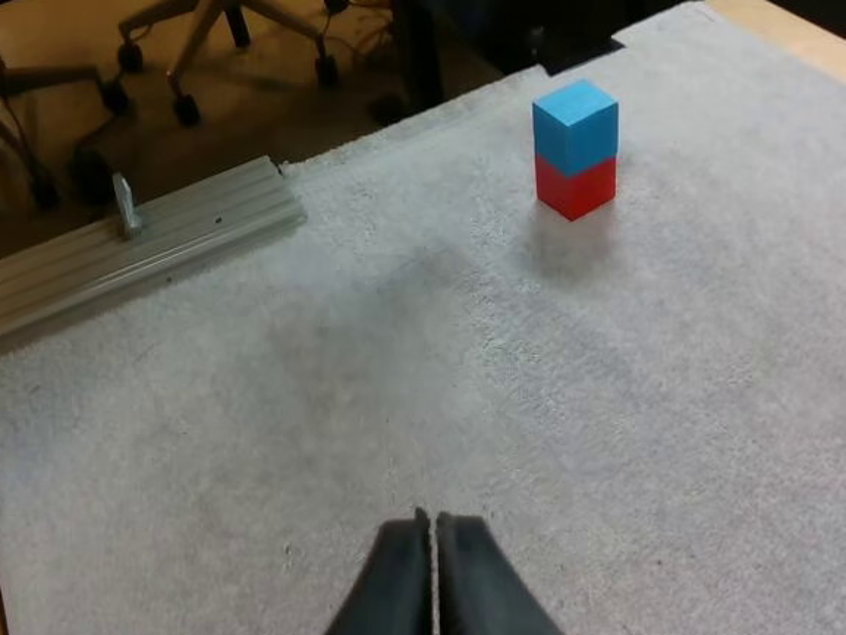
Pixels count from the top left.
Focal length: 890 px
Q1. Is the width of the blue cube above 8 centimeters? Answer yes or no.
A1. No.

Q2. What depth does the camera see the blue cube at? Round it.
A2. About 55 centimeters.

